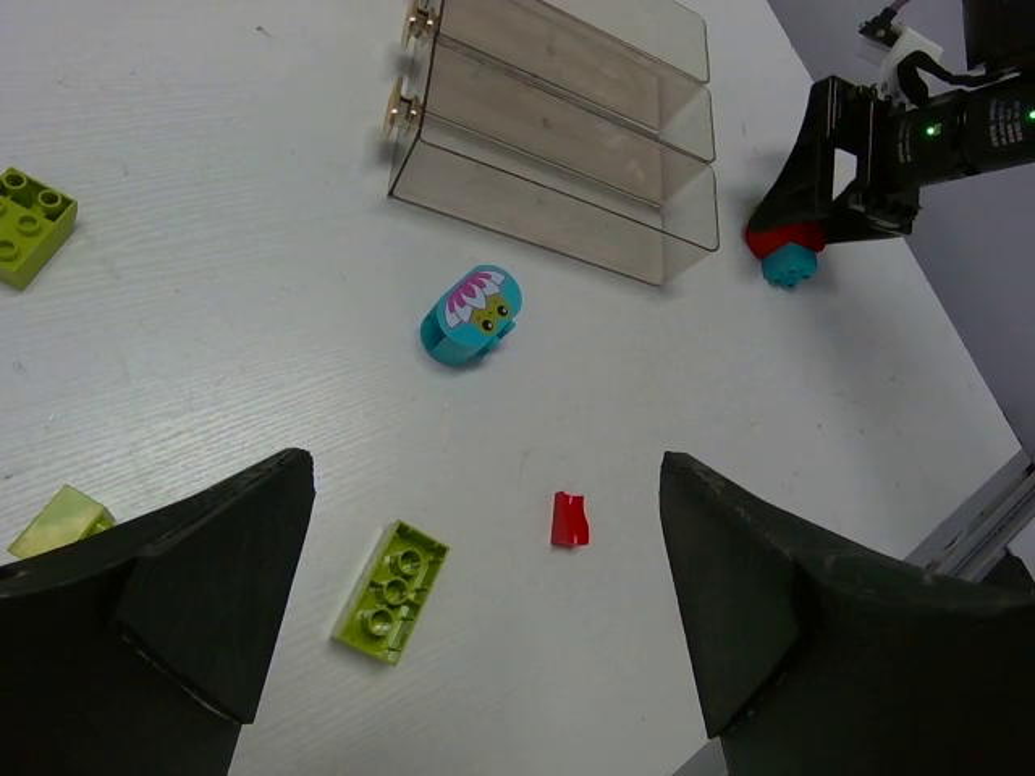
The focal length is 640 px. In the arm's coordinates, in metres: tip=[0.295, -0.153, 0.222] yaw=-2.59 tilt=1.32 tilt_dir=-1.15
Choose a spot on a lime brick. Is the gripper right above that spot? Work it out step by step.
Lime brick: at (33, 223)
Spot straight below the gripper: (315, 571)
Offset right in the picture: about -0.155 m
Offset up in the picture: about 0.148 m
Picture right, in the arm's axes = (cos(yaw), sin(yaw)) = (cos(-2.59), sin(-2.59)) = (-0.852, -0.524)
Picture up, in the arm's axes = (-sin(yaw), cos(yaw)) = (0.524, -0.852)
Move = offset right * picture right + offset up * picture up = -0.155 * (-0.852, -0.524) + 0.148 * (0.524, -0.852) = (0.210, -0.045) m
Goal = tip + move = (0.295, -0.153) + (0.210, -0.045) = (0.505, -0.198) m
Distance to move = sqrt(0.210^2 + (-0.045)^2) = 0.215 m
Lined up (within 0.02 m)? 0.215 >= 0.02, so no
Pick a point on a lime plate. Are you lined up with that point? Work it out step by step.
Lime plate: at (392, 590)
Spot straight below the gripper: (315, 571)
Offset right in the picture: about 0.037 m
Offset up in the picture: about -0.009 m
Picture right, in the arm's axes = (cos(yaw), sin(yaw)) = (cos(-2.59), sin(-2.59)) = (-0.852, -0.524)
Picture up, in the arm's axes = (-sin(yaw), cos(yaw)) = (0.524, -0.852)
Move = offset right * picture right + offset up * picture up = 0.037 * (-0.852, -0.524) + (-0.009) * (0.524, -0.852) = (-0.036, -0.012) m
Goal = tip + move = (0.295, -0.153) + (-0.036, -0.012) = (0.259, -0.165) m
Distance to move = sqrt((-0.036)^2 + (-0.012)^2) = 0.038 m
Lined up (within 0.02 m)? 0.038 >= 0.02, so no
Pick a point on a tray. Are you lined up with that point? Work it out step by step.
Tray: at (680, 210)
Spot straight below the gripper: (315, 571)
Offset right in the picture: about 0.239 m
Offset up in the picture: about 0.286 m
Picture right, in the arm's axes = (cos(yaw), sin(yaw)) = (cos(-2.59), sin(-2.59)) = (-0.852, -0.524)
Picture up, in the arm's axes = (-sin(yaw), cos(yaw)) = (0.524, -0.852)
Move = offset right * picture right + offset up * picture up = 0.239 * (-0.852, -0.524) + 0.286 * (0.524, -0.852) = (-0.054, -0.369) m
Goal = tip + move = (0.295, -0.153) + (-0.054, -0.369) = (0.241, -0.522) m
Distance to move = sqrt((-0.054)^2 + (-0.369)^2) = 0.373 m
Lined up (within 0.02 m)? 0.373 >= 0.02, so no
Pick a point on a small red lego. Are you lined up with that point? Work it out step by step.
Small red lego: at (570, 519)
Spot straight below the gripper: (315, 571)
Offset right in the picture: about 0.143 m
Offset up in the picture: about 0.039 m
Picture right, in the arm's axes = (cos(yaw), sin(yaw)) = (cos(-2.59), sin(-2.59)) = (-0.852, -0.524)
Picture up, in the arm's axes = (-sin(yaw), cos(yaw)) = (0.524, -0.852)
Move = offset right * picture right + offset up * picture up = 0.143 * (-0.852, -0.524) + 0.039 * (0.524, -0.852) = (-0.101, -0.108) m
Goal = tip + move = (0.295, -0.153) + (-0.101, -0.108) = (0.194, -0.261) m
Distance to move = sqrt((-0.101)^2 + (-0.108)^2) = 0.148 m
Lined up (within 0.02 m)? 0.148 >= 0.02, so no
